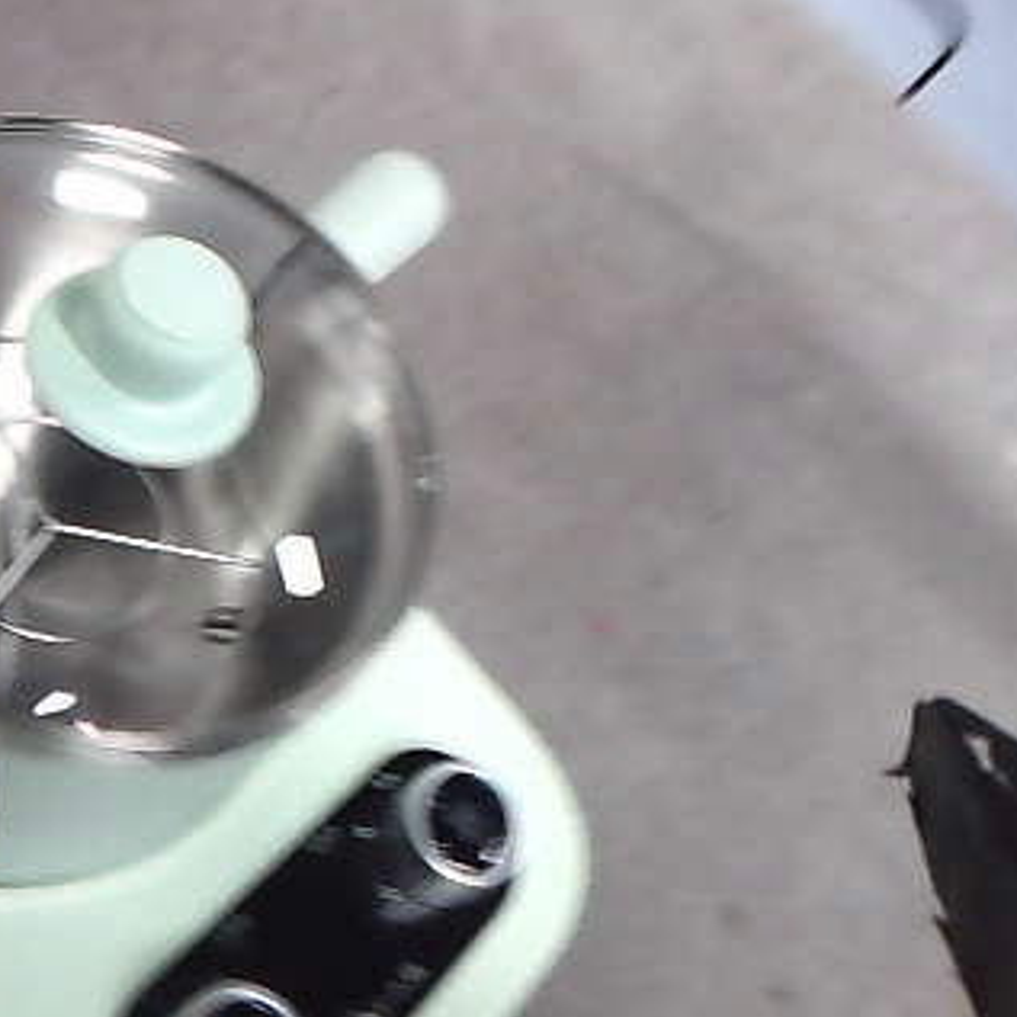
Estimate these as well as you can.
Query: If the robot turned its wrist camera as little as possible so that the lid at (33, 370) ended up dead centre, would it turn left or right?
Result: left
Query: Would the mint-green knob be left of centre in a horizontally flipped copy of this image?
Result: no
